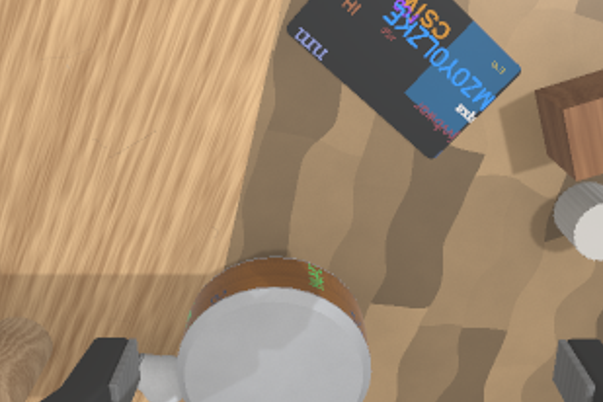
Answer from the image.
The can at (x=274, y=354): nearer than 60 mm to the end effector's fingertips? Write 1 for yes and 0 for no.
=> 0
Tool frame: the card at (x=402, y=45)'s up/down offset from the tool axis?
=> 56 mm up
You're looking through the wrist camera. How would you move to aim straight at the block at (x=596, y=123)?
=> 100 mm to the right, then 31 mm up
